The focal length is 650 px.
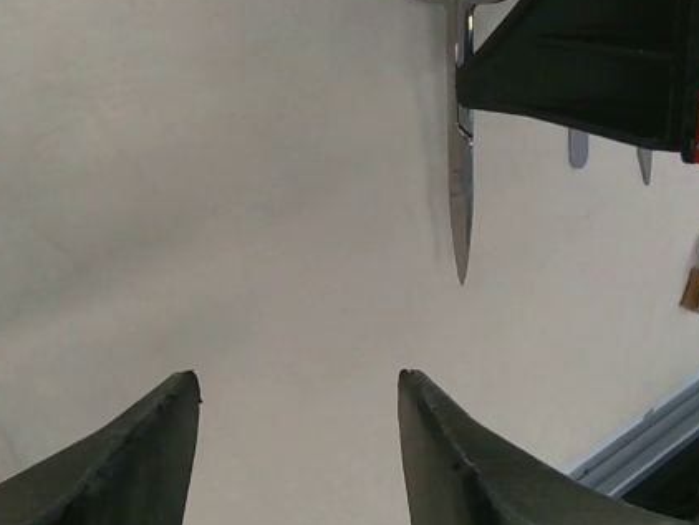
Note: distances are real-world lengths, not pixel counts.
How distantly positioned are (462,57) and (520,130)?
0.049 meters

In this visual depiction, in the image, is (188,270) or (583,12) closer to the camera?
(583,12)

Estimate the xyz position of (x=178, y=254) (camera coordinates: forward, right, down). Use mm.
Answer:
(212, -57, -3)

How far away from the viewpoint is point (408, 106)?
0.245m

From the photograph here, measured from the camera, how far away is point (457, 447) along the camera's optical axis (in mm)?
96

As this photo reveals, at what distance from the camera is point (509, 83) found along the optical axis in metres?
0.203

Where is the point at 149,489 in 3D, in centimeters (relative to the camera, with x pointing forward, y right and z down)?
(10.2, -3.2, 3.6)

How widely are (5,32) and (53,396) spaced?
0.358 ft

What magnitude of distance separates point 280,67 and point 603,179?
0.182 m

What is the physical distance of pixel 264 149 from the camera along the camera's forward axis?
0.717 feet

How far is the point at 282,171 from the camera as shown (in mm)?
224

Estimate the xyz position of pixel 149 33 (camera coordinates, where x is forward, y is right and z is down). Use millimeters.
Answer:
(189, -59, -67)

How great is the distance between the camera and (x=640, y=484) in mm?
422

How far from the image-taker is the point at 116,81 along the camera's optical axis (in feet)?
0.616

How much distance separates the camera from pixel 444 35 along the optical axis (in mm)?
245

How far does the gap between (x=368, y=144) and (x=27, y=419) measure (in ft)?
0.488

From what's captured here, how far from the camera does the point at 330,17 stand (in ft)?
0.717

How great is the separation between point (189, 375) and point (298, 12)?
0.418 feet

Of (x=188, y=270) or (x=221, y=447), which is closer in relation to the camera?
(x=188, y=270)

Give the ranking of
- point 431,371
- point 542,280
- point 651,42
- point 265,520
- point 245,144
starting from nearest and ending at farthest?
point 651,42, point 245,144, point 265,520, point 431,371, point 542,280

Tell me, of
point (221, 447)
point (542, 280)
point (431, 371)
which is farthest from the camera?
point (542, 280)

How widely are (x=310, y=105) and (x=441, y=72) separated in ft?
0.191
